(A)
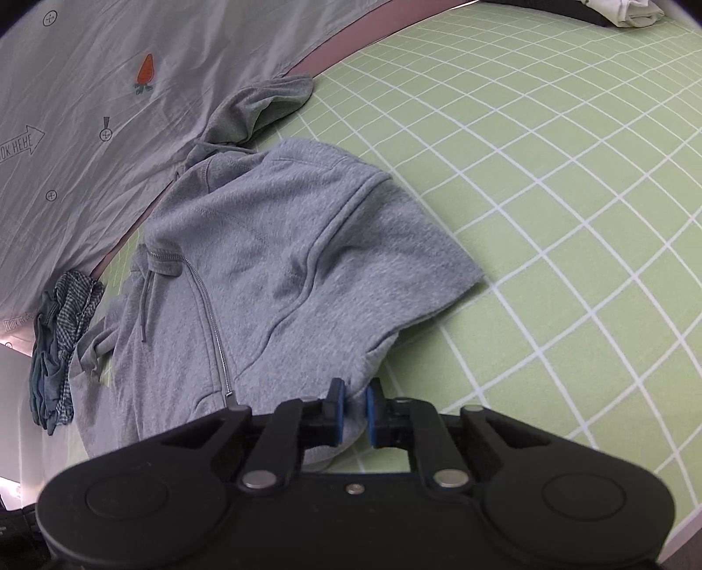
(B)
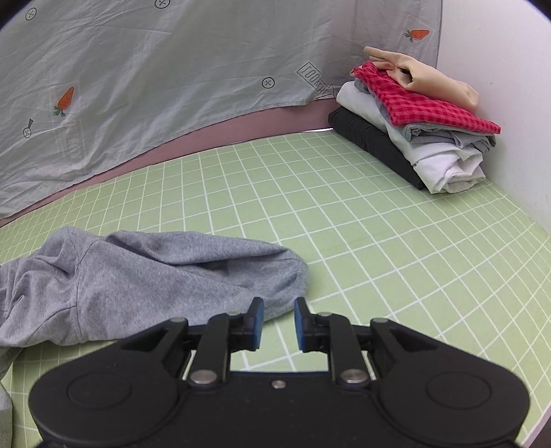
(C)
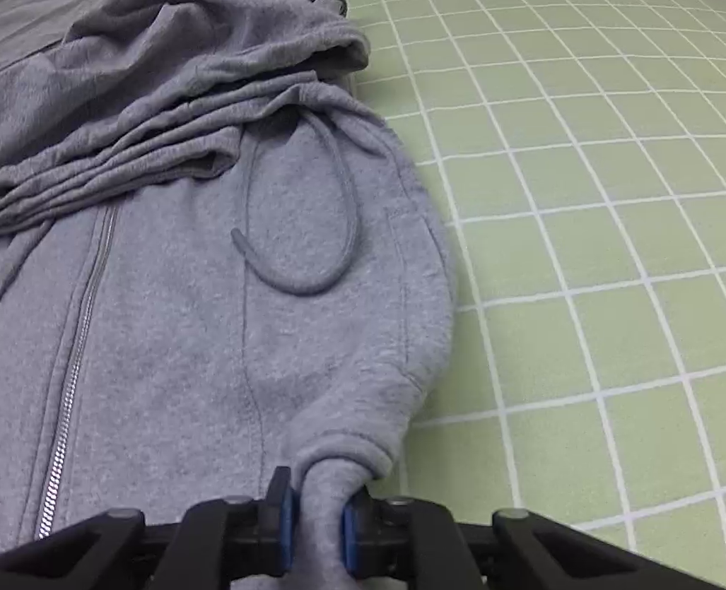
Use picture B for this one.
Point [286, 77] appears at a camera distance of 486 millimetres.
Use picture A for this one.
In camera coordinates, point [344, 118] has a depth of 338 millimetres.
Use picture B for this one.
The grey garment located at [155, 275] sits 216 millimetres from the camera.
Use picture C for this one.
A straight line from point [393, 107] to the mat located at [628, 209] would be 149 millimetres long.
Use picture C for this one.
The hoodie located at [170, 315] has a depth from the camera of 225 millimetres.
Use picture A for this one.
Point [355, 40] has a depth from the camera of 432 millimetres.
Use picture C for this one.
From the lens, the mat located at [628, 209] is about 229 millimetres away.
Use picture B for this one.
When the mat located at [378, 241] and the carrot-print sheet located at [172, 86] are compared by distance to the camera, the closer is the mat.
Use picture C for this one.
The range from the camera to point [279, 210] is 254 millimetres.
